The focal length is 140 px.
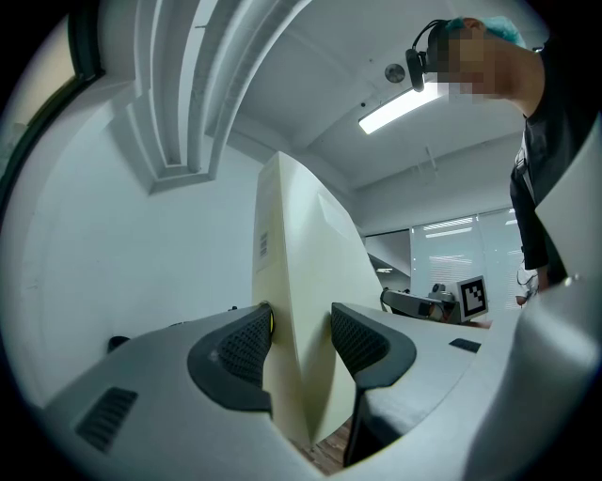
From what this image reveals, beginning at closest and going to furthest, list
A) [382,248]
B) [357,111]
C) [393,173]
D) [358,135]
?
[357,111] < [358,135] < [393,173] < [382,248]

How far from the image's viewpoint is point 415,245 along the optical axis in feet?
6.531

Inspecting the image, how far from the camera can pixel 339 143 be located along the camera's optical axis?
2313 millimetres

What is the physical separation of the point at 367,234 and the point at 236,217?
2419mm

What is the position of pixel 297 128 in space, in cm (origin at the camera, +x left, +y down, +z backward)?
(7.8, -186.6, -209.1)

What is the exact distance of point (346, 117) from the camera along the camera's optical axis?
1809mm

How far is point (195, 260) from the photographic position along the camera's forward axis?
1.174 metres

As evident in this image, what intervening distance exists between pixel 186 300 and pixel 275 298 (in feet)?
5.008

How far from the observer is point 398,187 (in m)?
2.423

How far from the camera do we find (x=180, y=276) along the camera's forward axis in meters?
1.063

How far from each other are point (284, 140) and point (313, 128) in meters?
0.595

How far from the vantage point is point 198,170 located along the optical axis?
129.7 cm

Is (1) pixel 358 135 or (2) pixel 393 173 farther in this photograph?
(2) pixel 393 173

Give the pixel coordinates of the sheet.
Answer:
(302, 244)

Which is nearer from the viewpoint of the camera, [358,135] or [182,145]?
[182,145]

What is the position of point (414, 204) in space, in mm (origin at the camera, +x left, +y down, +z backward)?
(-1973, -574, -2099)

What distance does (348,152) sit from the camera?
2.471m

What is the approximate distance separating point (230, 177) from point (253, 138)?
2.991 ft
